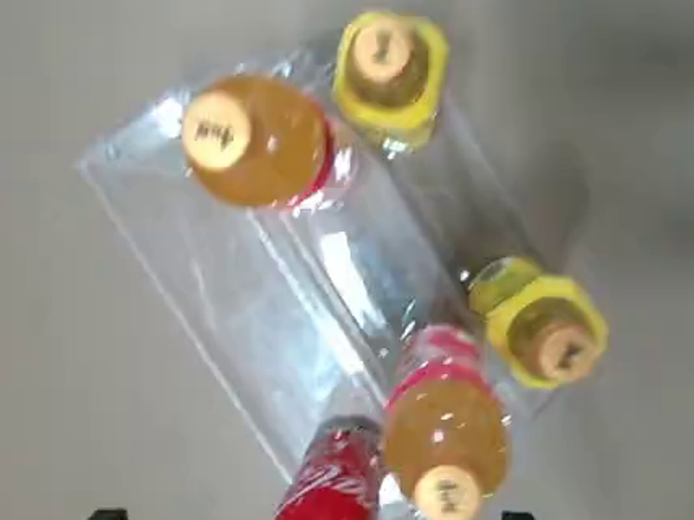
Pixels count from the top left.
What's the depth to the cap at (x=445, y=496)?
Around 26.6 cm
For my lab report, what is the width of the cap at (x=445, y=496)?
Around 2.8 cm
